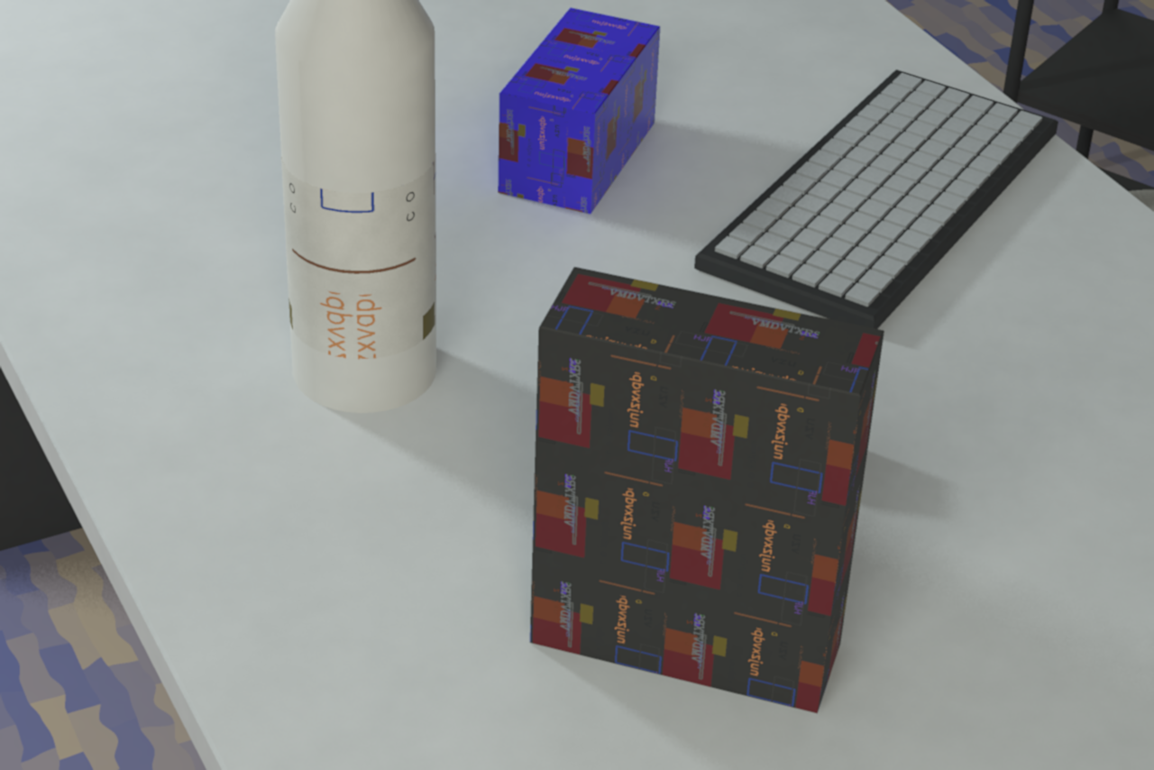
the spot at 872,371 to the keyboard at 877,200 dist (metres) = 0.48
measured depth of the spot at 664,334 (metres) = 1.09
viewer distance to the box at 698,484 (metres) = 1.12
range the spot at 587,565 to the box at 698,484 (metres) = 0.09
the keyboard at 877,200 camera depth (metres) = 1.55
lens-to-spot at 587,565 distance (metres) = 1.17
